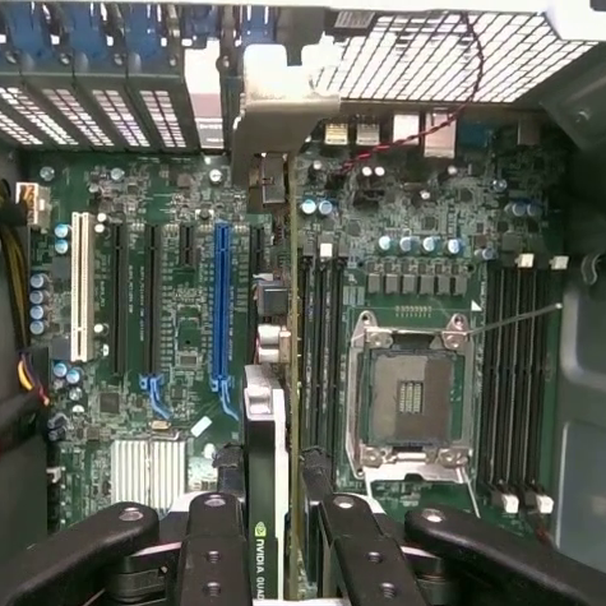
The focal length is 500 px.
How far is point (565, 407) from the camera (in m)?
0.301
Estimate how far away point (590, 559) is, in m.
0.278
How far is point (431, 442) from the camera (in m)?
0.305
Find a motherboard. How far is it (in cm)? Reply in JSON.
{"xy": [429, 264], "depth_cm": 30.3}
